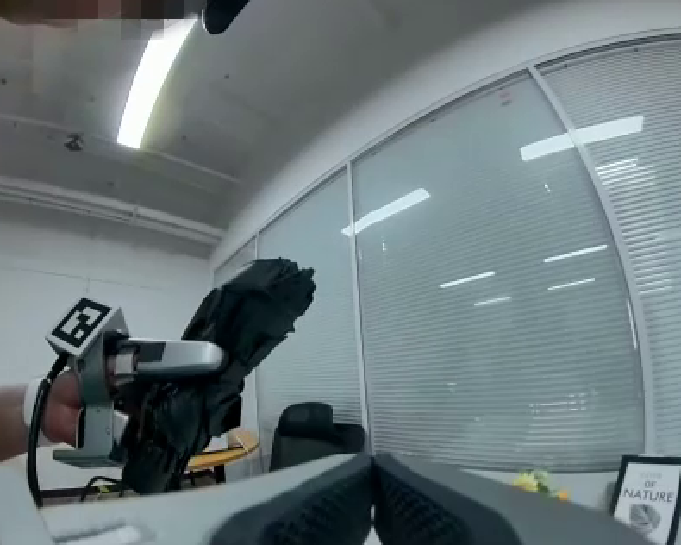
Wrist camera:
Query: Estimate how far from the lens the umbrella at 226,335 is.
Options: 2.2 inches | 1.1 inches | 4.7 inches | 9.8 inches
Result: 9.8 inches
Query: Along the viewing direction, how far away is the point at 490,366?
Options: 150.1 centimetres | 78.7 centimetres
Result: 78.7 centimetres
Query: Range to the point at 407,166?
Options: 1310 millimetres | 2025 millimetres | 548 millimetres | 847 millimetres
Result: 1310 millimetres
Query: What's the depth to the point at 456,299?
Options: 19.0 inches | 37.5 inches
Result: 37.5 inches
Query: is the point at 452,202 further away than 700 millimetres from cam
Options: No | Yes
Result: Yes
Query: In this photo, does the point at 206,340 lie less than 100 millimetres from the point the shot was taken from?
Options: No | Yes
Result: No
